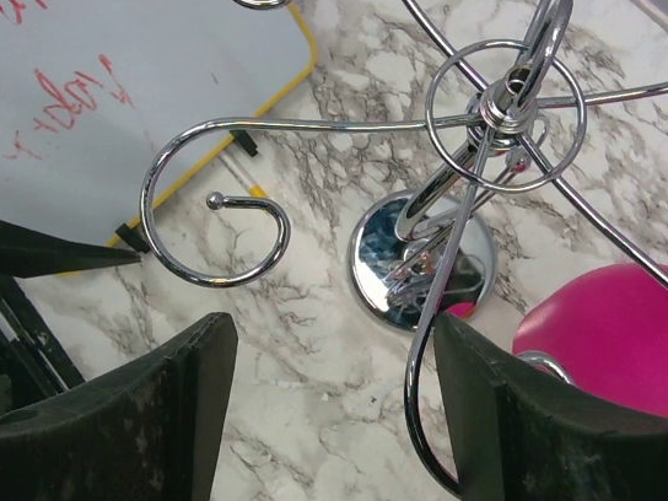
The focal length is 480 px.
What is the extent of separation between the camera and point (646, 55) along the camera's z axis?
0.505 m

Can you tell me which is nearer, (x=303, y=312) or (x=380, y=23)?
(x=303, y=312)

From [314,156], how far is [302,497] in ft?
1.115

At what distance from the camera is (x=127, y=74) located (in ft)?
1.412

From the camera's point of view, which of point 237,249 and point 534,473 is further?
point 237,249

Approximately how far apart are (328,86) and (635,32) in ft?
1.113

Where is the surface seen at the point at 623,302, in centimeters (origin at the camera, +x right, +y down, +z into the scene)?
(12.5, 2.3, 20.2)

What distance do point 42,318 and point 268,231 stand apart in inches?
9.99

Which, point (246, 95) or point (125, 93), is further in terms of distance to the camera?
point (246, 95)

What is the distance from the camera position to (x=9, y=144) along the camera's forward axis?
41.2 centimetres

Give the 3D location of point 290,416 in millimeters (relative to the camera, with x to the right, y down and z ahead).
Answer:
(-42, 161, 464)

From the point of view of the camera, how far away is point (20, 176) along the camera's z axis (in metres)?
0.425

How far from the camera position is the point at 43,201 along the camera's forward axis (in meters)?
0.444

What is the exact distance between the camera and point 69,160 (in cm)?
43.8

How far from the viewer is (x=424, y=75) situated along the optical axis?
522 mm

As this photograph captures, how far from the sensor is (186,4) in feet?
1.402

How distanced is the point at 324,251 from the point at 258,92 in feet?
0.570

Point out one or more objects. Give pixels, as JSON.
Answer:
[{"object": "pink wine glass", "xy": [624, 338]}]
